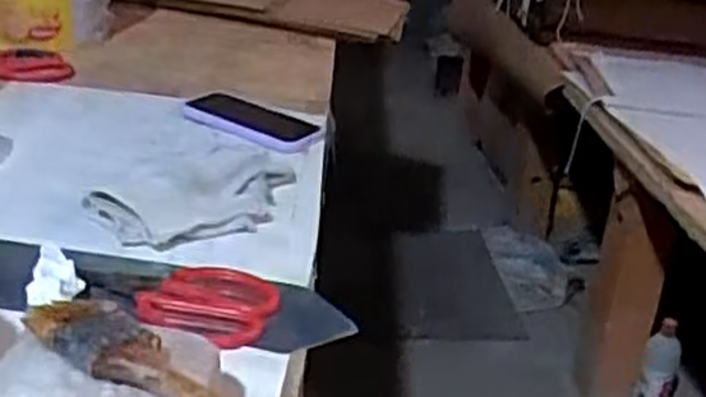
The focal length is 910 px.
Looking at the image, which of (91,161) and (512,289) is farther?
(512,289)

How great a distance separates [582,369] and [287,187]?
42.02 inches

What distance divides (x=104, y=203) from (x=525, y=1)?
1.293 m

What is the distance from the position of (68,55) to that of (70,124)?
0.283 meters

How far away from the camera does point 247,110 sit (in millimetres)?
1086

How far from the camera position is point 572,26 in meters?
1.808

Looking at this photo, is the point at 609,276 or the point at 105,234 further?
the point at 609,276

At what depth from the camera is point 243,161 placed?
874 mm

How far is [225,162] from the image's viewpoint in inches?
34.20

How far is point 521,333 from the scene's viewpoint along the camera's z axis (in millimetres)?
1994

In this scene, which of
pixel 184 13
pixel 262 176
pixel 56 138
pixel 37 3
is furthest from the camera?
pixel 184 13

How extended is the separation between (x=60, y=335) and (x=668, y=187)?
3.517 ft

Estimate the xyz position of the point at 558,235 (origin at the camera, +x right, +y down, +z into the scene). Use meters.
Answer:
(0.506, 0.092, 2.240)

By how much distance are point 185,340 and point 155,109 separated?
591 mm

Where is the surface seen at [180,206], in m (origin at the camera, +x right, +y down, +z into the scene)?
(-0.148, 0.007, 0.783)

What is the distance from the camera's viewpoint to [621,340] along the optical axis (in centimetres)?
173.6

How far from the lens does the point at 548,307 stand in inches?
80.01

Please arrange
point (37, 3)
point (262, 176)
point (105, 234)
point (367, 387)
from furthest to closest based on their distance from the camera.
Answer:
point (367, 387)
point (37, 3)
point (262, 176)
point (105, 234)

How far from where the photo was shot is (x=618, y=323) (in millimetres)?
1710

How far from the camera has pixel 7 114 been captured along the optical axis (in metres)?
0.983

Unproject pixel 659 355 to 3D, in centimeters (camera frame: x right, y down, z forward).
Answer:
(55.6, 28.5, 164.8)

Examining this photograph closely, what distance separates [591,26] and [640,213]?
1.557ft
